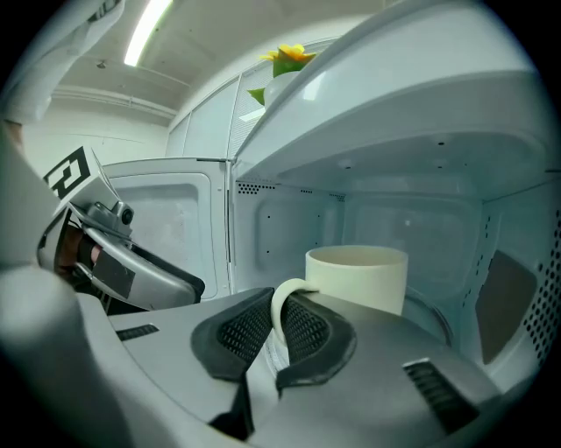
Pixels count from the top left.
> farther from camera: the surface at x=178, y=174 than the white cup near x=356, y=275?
Yes.
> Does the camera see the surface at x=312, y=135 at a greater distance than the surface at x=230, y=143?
No.
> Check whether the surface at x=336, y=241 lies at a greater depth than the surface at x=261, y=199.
Yes.
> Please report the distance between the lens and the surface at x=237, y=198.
18 cm.
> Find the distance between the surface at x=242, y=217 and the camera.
19 cm.
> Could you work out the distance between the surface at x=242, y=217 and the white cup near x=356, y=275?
16 cm.
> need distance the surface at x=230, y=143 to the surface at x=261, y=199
114 cm.
